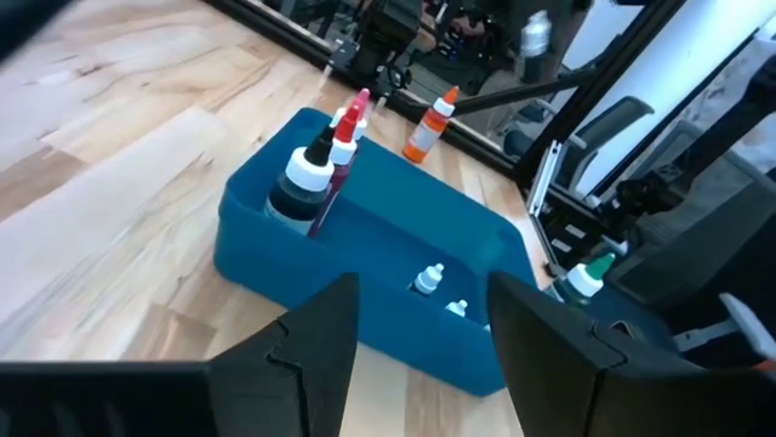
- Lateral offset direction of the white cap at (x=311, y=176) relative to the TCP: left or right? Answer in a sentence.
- Relative to the end effector, the white cap at (x=311, y=176) falls on the left.
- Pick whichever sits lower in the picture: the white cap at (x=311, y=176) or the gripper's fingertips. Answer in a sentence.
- In the picture, the gripper's fingertips appear lower than the white cap at (x=311, y=176).
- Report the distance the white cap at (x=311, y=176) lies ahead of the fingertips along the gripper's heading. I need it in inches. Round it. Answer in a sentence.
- The forward distance from the fingertips along the gripper's axis to the white cap at (x=311, y=176) is 5 inches.
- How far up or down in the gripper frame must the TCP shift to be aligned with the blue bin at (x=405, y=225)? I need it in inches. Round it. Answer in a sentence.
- The up/down offset of the blue bin at (x=405, y=225) from the tool axis, in the gripper frame, is 4 inches down.
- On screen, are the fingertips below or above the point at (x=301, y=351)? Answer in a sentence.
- In the shot, the fingertips are above the point at (x=301, y=351).
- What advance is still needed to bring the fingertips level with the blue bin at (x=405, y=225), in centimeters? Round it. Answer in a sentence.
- The remaining forward travel before the fingers are even with the blue bin at (x=405, y=225) is 31 centimeters.
